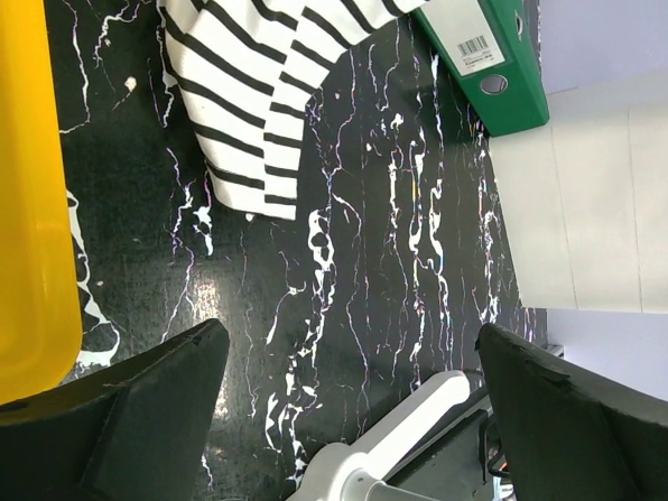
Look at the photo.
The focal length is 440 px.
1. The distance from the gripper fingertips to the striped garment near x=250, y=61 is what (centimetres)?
15.7cm.
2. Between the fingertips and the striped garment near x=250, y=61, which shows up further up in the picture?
The striped garment near x=250, y=61.
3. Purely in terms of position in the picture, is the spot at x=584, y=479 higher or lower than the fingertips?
Lower.
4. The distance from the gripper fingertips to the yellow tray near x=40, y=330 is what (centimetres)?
9.4cm.
